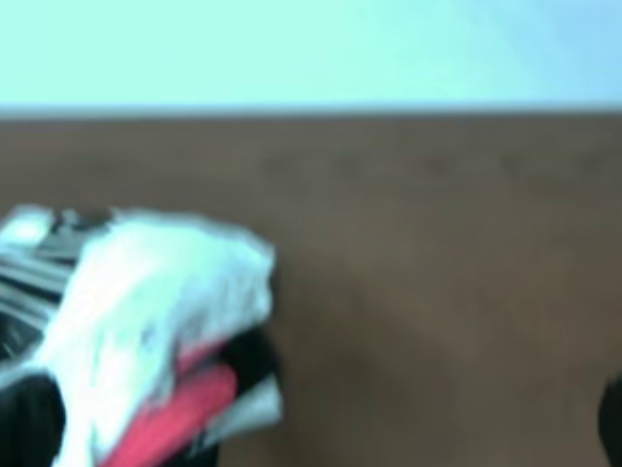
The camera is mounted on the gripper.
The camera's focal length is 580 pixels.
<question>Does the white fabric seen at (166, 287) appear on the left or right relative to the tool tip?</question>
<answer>Left, no doubt.</answer>
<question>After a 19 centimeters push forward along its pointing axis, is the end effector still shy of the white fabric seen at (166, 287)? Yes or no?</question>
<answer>Yes.</answer>
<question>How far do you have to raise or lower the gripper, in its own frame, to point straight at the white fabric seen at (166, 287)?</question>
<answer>Shift 17.5 centimeters down.</answer>
